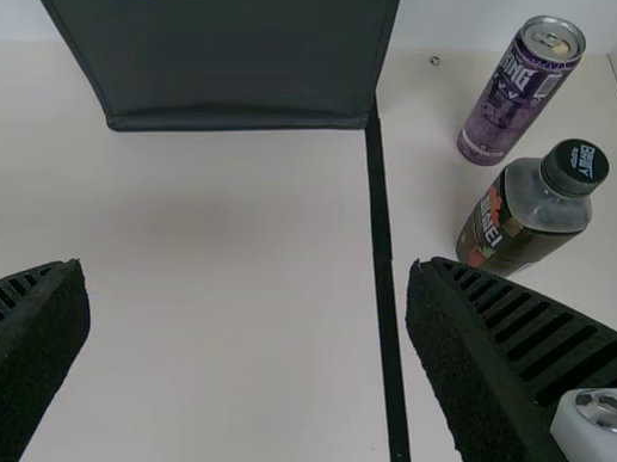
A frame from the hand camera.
Operator: The point at (479, 136) — depth?
Robot: I'd say 19.8 in.
Operator: How far off is the point at (55, 104) from whoever took this picture?
Robot: I'd estimate 21.0 in.
Operator: Is distance camera to the point at (301, 287) smaller than 40 in? (yes/no)
Robot: Yes.
Operator: What distance separates the point at (457, 233) from the camera?
Robot: Estimated at 19.4 in.
Operator: Guess how far the point at (383, 109) is from the lens.
Robot: Close to 22.0 in.
